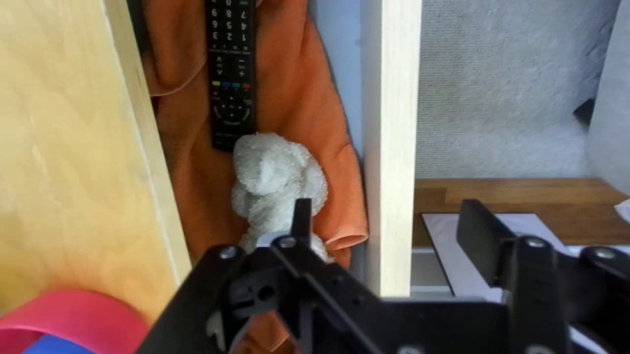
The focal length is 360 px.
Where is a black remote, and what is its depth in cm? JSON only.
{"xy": [231, 73], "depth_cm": 37.7}
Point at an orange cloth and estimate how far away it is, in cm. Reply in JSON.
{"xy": [315, 99], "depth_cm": 40.1}
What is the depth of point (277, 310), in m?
0.120
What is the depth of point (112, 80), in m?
0.196
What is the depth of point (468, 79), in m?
0.989
